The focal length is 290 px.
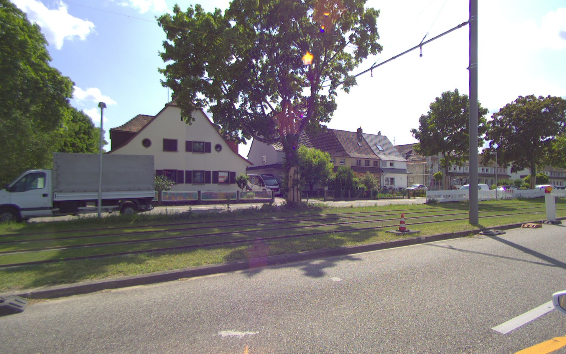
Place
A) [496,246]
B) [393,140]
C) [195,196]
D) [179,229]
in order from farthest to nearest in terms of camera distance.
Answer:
[393,140] > [195,196] > [179,229] > [496,246]

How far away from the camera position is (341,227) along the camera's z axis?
982cm

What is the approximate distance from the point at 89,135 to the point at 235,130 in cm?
2803

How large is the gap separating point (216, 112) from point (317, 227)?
1043 cm

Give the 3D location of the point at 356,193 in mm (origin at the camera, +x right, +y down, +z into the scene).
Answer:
(7958, 1565, 32206)

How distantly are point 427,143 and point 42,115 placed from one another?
86.5 feet

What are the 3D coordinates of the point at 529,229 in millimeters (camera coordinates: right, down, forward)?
(8175, 1632, 9715)

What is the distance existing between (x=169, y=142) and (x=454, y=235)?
80.8 feet

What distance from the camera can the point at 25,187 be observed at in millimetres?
11427

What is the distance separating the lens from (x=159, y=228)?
962 centimetres

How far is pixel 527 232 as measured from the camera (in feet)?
30.5

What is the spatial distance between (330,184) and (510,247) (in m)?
28.0

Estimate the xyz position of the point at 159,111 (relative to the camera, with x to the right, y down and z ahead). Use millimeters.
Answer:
(-11501, -5970, 26679)

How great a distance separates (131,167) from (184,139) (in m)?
15.1

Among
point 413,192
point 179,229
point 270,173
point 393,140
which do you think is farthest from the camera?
point 393,140

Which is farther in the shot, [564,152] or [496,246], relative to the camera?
[564,152]

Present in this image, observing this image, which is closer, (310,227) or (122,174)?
(310,227)

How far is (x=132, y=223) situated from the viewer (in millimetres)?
10793

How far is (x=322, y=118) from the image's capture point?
19.6 meters

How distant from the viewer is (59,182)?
11.8m

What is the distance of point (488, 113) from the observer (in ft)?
123

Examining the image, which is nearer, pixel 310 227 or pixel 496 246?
pixel 496 246

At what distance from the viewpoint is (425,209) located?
17101mm
